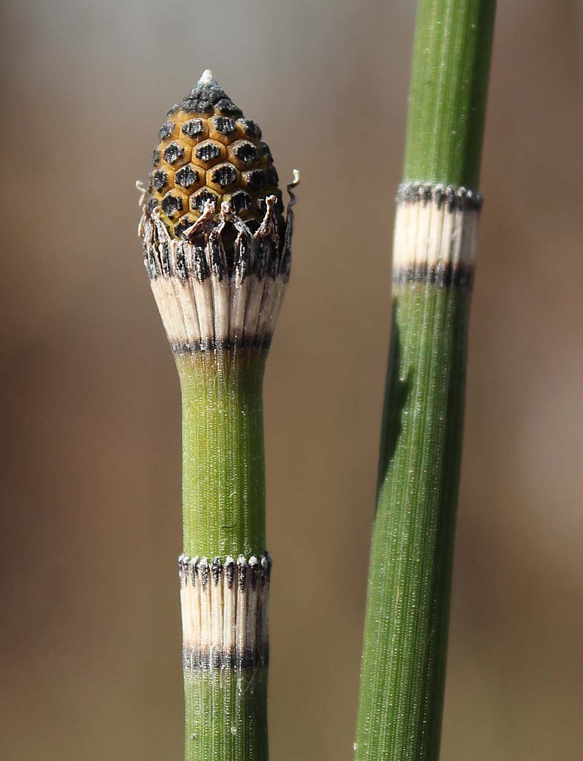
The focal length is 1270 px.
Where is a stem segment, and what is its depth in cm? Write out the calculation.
Position in the image: (222, 453)
Endpoints: (222, 353), (224, 557)
Size in the image = √((224 - 222)² + (557 - 353)²) = 204 px
Physical size ≈ 1.3 cm
Distance = focal length · physical size / size in the image = 1270 · 1.3 / 204 = 8.1 cm
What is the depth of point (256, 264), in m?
0.081
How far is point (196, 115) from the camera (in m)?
0.081
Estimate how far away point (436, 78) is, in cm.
8.8
